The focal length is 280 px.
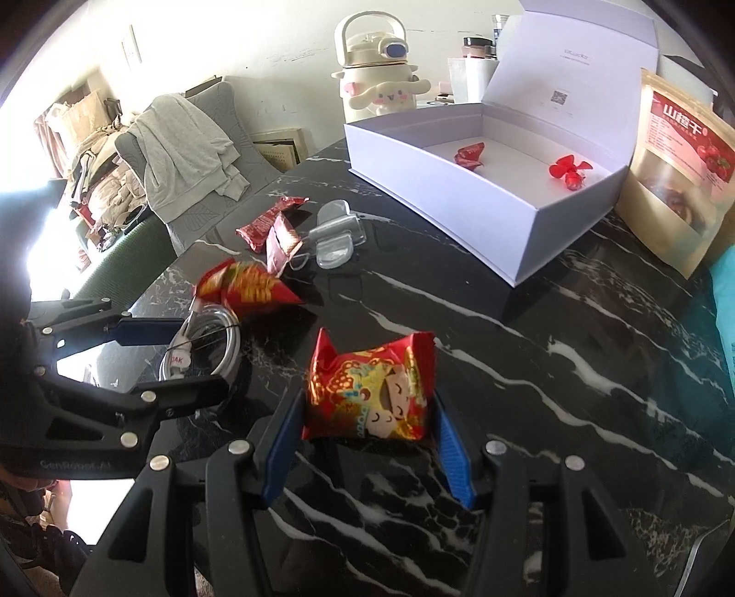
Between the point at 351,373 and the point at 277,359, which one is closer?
the point at 351,373

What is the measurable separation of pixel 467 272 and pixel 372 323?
0.071 m

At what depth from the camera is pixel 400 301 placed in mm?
164

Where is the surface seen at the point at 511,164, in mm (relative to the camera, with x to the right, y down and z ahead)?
(164, -174, 254)

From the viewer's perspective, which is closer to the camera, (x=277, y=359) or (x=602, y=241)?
(x=277, y=359)

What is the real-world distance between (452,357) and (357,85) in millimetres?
302

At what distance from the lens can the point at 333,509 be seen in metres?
0.102

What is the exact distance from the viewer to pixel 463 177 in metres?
0.148

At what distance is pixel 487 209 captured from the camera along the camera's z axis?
146 millimetres

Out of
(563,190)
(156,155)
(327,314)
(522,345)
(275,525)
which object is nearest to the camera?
(275,525)

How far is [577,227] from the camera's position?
160 millimetres

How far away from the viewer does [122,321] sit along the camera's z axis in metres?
0.126

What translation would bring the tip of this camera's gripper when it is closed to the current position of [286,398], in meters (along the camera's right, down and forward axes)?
(-0.031, -0.006, -0.028)

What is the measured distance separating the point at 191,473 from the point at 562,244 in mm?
241

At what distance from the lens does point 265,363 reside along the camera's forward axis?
0.497ft

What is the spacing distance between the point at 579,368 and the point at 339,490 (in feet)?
0.453

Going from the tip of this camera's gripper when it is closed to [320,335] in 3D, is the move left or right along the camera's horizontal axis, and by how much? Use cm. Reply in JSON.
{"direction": "left", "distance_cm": 2.0}

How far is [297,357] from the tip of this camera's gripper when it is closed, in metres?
0.047

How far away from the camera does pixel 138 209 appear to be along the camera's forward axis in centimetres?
118.1

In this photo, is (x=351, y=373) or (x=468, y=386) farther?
(x=468, y=386)

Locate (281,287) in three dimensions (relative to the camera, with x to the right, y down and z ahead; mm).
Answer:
(-49, -18, 159)

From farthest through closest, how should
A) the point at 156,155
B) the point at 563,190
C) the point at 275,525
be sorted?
the point at 156,155
the point at 563,190
the point at 275,525

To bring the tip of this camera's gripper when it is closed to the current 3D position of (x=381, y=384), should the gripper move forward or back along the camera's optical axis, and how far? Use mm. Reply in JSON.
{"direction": "back", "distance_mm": 25}

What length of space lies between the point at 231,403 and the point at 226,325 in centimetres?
4.8

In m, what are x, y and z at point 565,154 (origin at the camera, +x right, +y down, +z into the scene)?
(0.229, -0.187, 0.223)

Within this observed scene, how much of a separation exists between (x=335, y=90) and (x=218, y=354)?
2.493 ft

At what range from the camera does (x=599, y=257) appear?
16.4 centimetres
